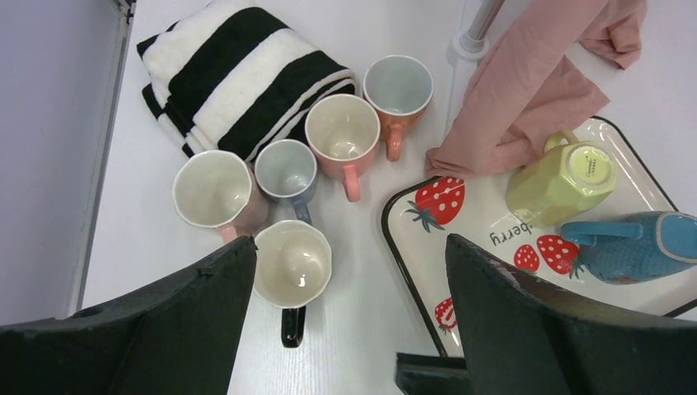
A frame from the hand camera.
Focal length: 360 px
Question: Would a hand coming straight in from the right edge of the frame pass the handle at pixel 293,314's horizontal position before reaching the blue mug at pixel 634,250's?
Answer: no

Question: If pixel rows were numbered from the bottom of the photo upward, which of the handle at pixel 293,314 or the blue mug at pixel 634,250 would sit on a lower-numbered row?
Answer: the handle

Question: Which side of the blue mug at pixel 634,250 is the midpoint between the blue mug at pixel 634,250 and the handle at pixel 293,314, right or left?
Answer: left

